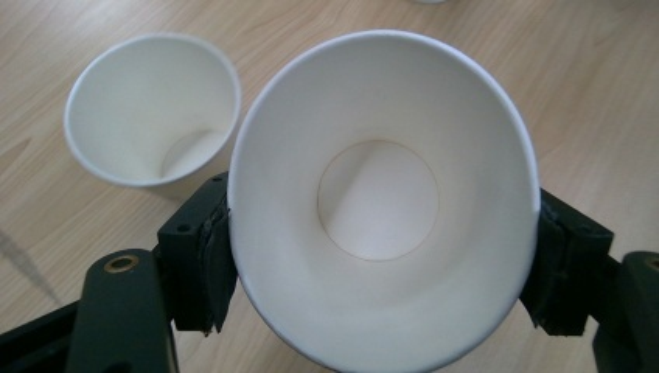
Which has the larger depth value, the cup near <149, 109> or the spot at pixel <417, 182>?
The cup near <149, 109>
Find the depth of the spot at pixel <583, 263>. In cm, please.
6.9 cm
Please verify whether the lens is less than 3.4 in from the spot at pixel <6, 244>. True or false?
False
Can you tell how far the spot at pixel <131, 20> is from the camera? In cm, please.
25.0 cm
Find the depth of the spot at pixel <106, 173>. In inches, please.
5.2 in
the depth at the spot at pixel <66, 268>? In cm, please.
19.3 cm
